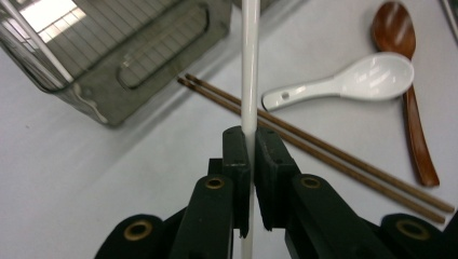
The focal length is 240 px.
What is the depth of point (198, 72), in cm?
22.1
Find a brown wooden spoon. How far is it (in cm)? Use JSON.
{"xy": [393, 32], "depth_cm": 22.4}
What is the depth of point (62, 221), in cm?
17.7
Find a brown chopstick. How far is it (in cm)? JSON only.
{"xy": [215, 94], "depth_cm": 21.5}
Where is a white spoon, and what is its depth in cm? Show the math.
Pixel: (377, 78)
Edge pixels: (273, 90), (413, 72)
Span in the image = sqrt((413 - 273)^2 + (90 - 72)^2) = 141 px
True span ≈ 12.7 cm
Depth = focal length * true span / span in the image = 240 * 12.7 / 141 = 21.6 cm
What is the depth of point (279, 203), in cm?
7.1
